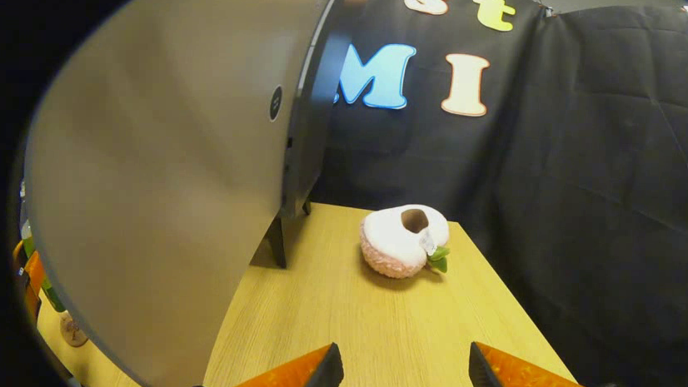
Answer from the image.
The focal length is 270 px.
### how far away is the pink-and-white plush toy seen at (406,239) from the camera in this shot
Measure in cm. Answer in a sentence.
In camera coordinates, the pink-and-white plush toy seen at (406,239) has a depth of 40.7 cm.

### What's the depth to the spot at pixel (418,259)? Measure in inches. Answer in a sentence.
The depth of the spot at pixel (418,259) is 15.7 in.

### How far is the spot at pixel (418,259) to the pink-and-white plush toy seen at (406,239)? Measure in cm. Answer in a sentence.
Between the spot at pixel (418,259) and the pink-and-white plush toy seen at (406,239), the distance is 4.2 cm.

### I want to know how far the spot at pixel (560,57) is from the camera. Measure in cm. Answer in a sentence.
From the lens, the spot at pixel (560,57) is about 62.8 cm away.

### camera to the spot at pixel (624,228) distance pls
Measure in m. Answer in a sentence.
From the lens, the spot at pixel (624,228) is about 0.369 m away.

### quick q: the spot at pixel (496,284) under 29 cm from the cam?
no

